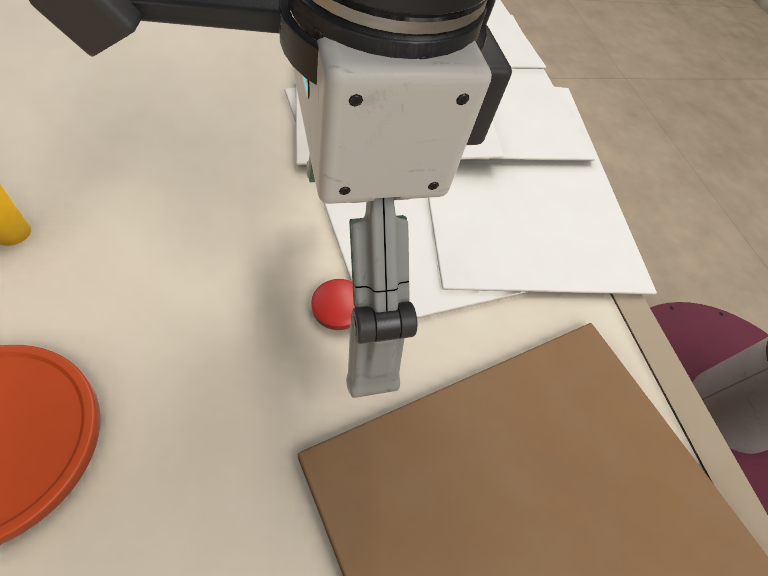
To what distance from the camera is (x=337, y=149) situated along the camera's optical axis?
155 millimetres

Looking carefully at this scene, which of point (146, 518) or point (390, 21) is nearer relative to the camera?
point (390, 21)

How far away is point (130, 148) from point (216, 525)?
28.3 centimetres

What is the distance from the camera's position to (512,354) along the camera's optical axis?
32.4cm

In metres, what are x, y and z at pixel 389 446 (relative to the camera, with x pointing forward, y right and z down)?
(0.270, 0.003, 0.090)

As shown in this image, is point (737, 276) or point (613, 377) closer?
point (613, 377)

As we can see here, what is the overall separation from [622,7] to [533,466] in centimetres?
271.0

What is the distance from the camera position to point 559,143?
43.4 centimetres

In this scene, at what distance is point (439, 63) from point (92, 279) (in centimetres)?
26.8

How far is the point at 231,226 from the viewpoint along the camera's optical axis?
1.130ft

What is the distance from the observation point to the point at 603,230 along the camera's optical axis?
15.43 inches

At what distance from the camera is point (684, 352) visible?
95.2 cm

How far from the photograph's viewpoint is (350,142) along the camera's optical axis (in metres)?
0.154

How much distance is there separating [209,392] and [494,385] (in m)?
0.172

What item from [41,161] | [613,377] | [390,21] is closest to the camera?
[390,21]

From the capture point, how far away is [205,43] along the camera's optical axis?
0.452 meters

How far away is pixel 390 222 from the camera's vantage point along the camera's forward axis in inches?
7.49

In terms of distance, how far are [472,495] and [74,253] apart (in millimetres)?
291

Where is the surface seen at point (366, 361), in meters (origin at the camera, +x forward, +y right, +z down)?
(0.221, -0.008, 0.034)

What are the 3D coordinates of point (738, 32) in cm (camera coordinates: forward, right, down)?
(235.3, 174.3, -125.6)

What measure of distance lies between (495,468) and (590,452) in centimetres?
6.2

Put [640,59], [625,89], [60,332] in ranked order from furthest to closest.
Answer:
[640,59]
[625,89]
[60,332]

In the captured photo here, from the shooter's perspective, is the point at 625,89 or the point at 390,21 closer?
the point at 390,21
